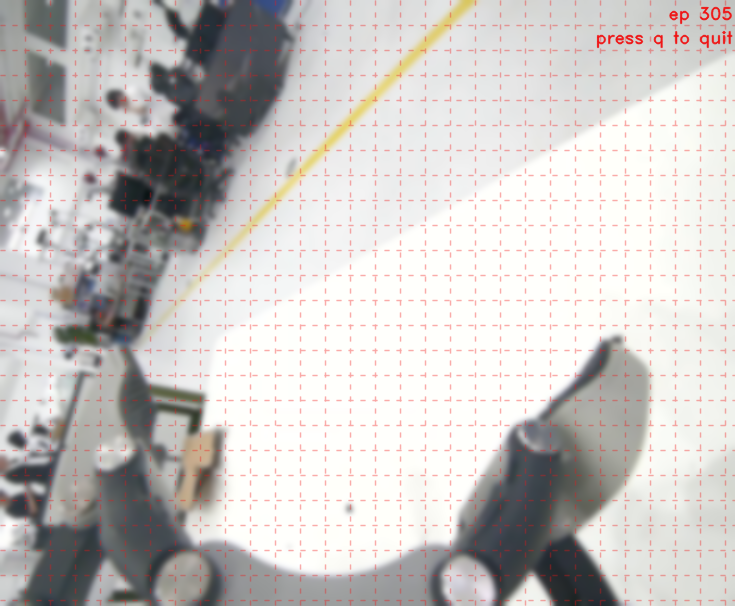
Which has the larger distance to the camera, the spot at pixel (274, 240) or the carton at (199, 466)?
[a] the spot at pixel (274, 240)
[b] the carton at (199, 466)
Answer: [a] the spot at pixel (274, 240)
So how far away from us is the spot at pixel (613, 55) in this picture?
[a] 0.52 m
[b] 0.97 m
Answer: [b] 0.97 m
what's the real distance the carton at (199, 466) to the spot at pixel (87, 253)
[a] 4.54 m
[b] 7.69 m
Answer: [a] 4.54 m
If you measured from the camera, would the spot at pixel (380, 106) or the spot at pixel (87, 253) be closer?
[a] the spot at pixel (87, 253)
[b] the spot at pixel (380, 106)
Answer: [b] the spot at pixel (380, 106)
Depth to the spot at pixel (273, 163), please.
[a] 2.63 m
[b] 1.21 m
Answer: [a] 2.63 m
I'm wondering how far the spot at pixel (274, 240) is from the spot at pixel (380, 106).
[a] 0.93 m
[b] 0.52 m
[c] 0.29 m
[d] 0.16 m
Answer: [a] 0.93 m
